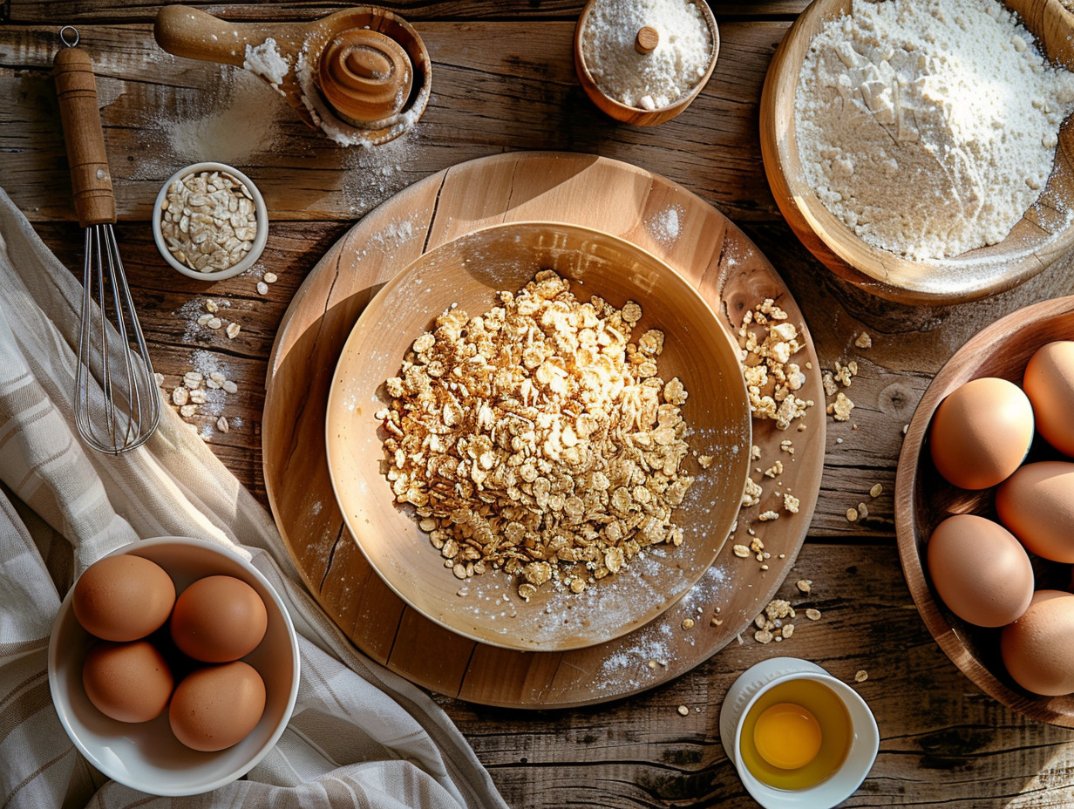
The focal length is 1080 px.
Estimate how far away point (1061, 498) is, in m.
0.624
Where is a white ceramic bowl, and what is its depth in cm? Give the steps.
Location: (156, 738)
Opposite edges: (100, 771), (268, 581)
Size in pixels = sqrt((268 - 100)^2 + (771 - 581)^2) = 254 px
Actual size: about 13.5 cm
Distance from the camera = focal length * actual size / size in pixels = 1080 * 13.5 / 254 = 57.4 cm
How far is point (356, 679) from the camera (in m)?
0.640
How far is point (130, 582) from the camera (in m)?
0.556
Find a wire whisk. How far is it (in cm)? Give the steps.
Location: (105, 281)
Opposite edges: (69, 26), (124, 452)
Size in pixels = sqrt((124 - 69)^2 + (452 - 26)^2) = 430 px
Actual size: about 25.3 cm
Distance from the camera = focal length * actual size / size in pixels = 1080 * 25.3 / 430 = 63.5 cm
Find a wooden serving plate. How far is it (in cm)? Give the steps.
Location: (331, 329)
Opposite edges: (520, 703), (524, 152)
Size in pixels = sqrt((524 - 520)^2 + (703 - 152)^2) = 551 px
Actual size: about 33.0 cm
Distance from the camera = focal length * actual size / size in pixels = 1080 * 33.0 / 551 = 64.7 cm
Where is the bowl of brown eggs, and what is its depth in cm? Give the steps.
Location: (173, 665)
Opposite edges: (149, 540), (194, 794)
Size in pixels = sqrt((194 - 149)^2 + (794 - 540)^2) = 258 px
Actual size: about 13.6 cm
Distance from the camera = focal length * actual size / size in pixels = 1080 * 13.6 / 258 = 56.9 cm
